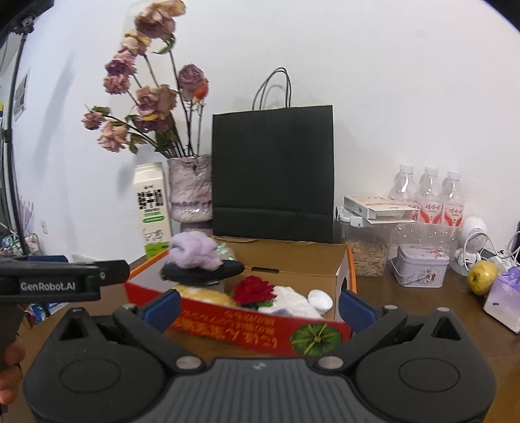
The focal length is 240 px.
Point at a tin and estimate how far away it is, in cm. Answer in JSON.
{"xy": [419, 265], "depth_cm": 37.7}
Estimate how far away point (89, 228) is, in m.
0.859
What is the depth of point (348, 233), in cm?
43.4
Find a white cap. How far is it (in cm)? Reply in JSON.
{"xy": [319, 299], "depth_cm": 34.3}
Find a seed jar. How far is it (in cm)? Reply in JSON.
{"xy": [367, 253], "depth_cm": 43.1}
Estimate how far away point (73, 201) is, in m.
0.850
